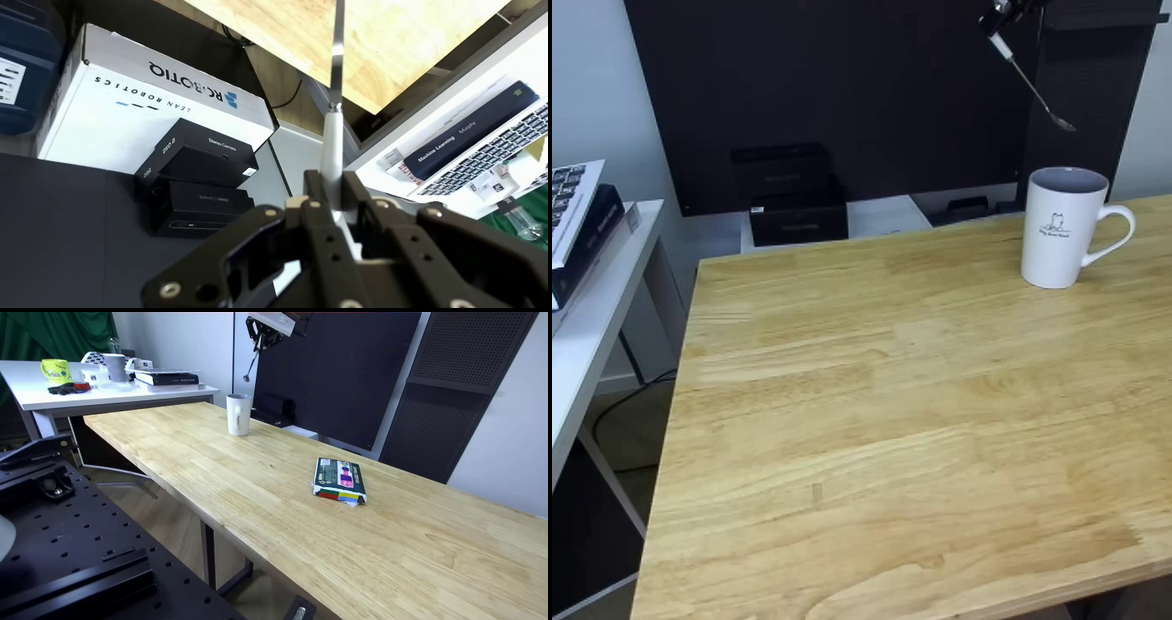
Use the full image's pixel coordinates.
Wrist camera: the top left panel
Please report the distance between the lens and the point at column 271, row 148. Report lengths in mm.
1356 millimeters
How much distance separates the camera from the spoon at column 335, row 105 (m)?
0.16 meters
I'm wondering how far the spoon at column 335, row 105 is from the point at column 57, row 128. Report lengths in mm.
582 millimeters
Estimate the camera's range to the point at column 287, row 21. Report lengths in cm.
39 centimeters
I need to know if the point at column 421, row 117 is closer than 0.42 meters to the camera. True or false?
False
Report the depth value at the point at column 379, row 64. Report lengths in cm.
50 centimeters
